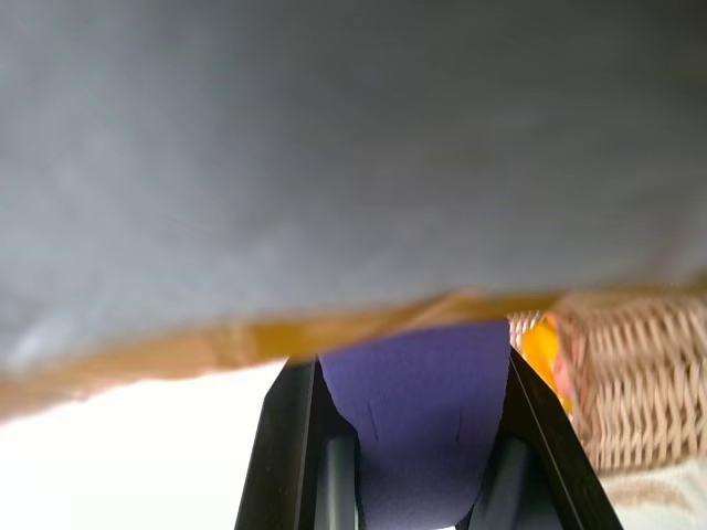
camera to the point at (x=29, y=64) distance pls
=> 0.126 m
For the log: distance between the point at (x=87, y=163) and the point at (x=682, y=31)?
=> 0.187 m
Order the point at (x=18, y=215) and the point at (x=273, y=41) by distance to the camera: which is closest?
=> The point at (x=273, y=41)
Figure out whether the point at (x=87, y=32) or the point at (x=87, y=163) is nearer the camera.
=> The point at (x=87, y=32)
Check whether the distance from the camera to the point at (x=454, y=485) is below 0.05 m. Return a boolean.
=> False
What distance is the point at (x=682, y=31) from the camera at?
=> 0.125 m
Measure the straight-line distance from the point at (x=87, y=32) to the point at (x=18, y=215).
=> 0.074 m
